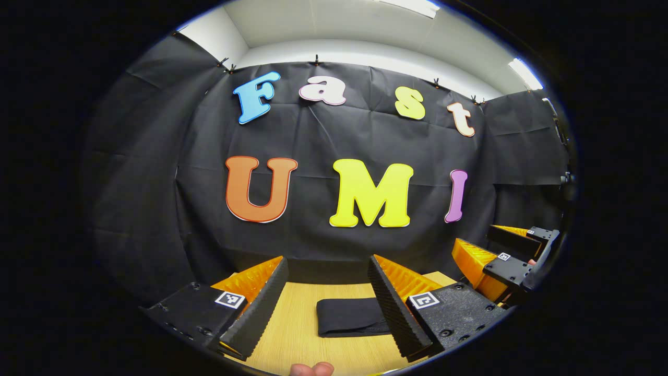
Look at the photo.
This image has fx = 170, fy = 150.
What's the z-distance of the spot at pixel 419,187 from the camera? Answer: Estimated at 688 mm.
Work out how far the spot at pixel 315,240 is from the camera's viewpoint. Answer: Depth: 634 mm.
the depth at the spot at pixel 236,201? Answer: I'd say 610 mm.
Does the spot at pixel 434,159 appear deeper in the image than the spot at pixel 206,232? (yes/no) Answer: Yes.
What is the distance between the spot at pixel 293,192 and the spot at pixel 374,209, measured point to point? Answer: Around 337 mm, point to point.
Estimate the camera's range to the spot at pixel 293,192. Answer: About 634 mm.
